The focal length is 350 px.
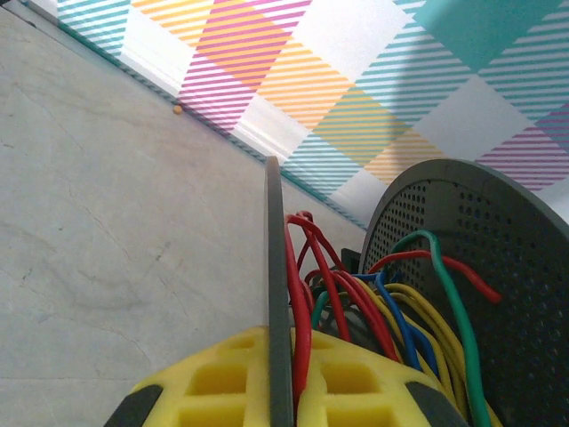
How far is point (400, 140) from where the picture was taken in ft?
1.419

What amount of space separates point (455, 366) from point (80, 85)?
1.535 ft

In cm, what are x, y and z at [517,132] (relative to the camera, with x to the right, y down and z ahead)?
(26.3, -9.0, 38.1)

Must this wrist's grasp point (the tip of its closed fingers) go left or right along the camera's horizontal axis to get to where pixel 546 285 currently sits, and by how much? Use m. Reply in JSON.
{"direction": "right", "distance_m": 0.069}

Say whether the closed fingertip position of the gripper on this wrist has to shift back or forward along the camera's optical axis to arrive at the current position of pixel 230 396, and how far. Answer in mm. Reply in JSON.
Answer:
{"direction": "back", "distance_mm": 32}

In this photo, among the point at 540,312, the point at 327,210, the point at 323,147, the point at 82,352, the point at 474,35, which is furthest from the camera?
the point at 327,210

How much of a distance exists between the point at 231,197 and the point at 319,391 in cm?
39.7

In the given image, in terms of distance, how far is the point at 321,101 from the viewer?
425 millimetres

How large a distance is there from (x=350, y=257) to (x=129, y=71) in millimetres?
376

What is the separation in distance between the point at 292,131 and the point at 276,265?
1.374ft

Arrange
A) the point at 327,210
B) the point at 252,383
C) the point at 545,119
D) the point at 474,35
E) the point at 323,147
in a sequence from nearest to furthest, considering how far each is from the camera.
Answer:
the point at 252,383
the point at 474,35
the point at 545,119
the point at 323,147
the point at 327,210

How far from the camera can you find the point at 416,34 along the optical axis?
1.113ft

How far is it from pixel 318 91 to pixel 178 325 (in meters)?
0.305

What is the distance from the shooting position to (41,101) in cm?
38.1

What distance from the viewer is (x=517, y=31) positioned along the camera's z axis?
0.314 m

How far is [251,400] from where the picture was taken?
6.0 centimetres

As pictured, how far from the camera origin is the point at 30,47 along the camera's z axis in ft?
1.325

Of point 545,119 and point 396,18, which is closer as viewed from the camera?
point 396,18

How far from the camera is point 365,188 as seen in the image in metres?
0.506

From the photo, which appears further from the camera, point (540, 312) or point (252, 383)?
point (540, 312)

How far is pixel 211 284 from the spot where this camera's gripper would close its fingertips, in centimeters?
30.3

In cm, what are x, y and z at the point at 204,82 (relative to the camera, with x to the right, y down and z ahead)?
(-9.8, -17.3, 45.4)

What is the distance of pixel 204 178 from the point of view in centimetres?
44.2

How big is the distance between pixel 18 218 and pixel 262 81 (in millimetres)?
298

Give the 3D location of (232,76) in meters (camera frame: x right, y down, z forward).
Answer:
(-0.059, -0.173, 0.435)

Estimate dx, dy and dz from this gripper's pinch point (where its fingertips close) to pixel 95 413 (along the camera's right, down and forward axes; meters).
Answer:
(-0.153, 0.129, 0.192)
